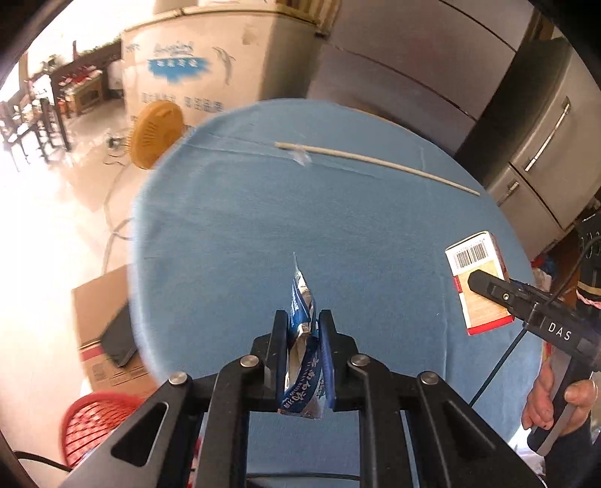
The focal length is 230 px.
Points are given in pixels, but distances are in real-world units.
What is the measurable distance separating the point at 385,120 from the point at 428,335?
631mm

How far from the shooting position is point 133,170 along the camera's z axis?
3.305ft

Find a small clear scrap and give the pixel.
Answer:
[302,156]

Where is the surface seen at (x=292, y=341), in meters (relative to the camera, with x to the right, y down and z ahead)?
(-0.003, 0.040, 0.105)

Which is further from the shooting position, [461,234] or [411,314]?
[461,234]

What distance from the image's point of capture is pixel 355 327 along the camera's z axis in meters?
0.211

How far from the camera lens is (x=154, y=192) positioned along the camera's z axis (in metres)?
0.239

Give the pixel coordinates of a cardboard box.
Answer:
(101, 324)

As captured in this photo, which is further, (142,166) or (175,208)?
(142,166)

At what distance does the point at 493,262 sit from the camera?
145 mm

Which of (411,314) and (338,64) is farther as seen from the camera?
(338,64)

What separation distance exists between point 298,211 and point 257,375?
22.3 cm

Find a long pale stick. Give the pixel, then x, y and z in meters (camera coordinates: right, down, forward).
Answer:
(376, 161), at (0.144, -0.181, 0.392)

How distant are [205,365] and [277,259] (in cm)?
12.4

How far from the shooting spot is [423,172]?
439 mm

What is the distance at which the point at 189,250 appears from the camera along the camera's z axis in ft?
0.702

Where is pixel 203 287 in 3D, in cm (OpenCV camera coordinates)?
(-8.9, 2.8, 19.8)

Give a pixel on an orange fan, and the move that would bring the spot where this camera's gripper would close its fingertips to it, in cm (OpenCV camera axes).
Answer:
[156, 135], offset (-61.5, -55.6, 61.4)

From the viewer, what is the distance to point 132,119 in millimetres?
1040

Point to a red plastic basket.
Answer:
(94, 424)

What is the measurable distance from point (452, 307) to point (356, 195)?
207mm

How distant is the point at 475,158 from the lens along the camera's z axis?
2.661ft

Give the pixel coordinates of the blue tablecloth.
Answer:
(263, 225)
